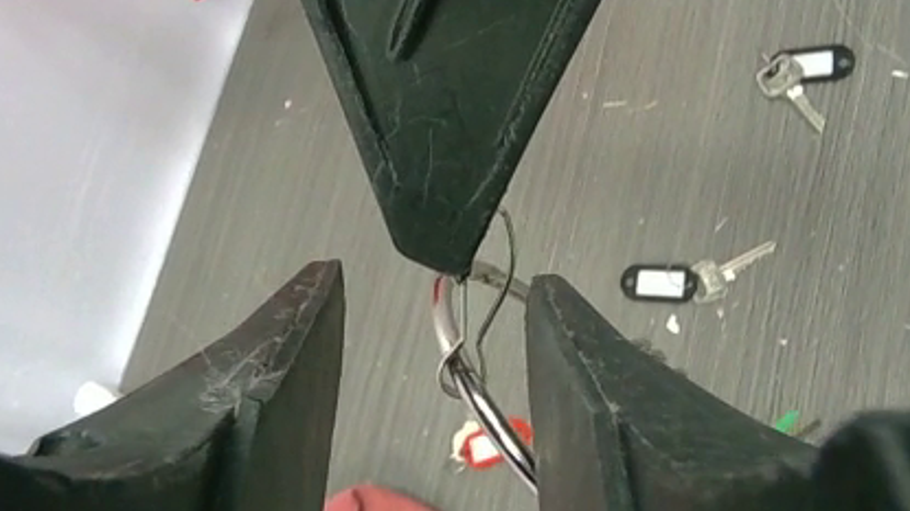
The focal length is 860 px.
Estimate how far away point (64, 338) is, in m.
0.775
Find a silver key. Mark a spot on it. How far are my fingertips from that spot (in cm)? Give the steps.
Where the fingertips would meet: at (430, 284), depth ≈ 14.9 cm
Silver key: at (781, 77), depth ≈ 50.2 cm
Ahead = object depth − fingertip depth = 50.2 − 14.9 = 35.3 cm
Right of the fingertips ≈ 20.0 cm
Down from the fingertips ≈ -8.1 cm
Distance = √(ahead² + right² + down²) = √(35.3² + 20.0² + (-8.1)²) = 41.4 cm
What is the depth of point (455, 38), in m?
0.128
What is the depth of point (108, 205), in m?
0.794
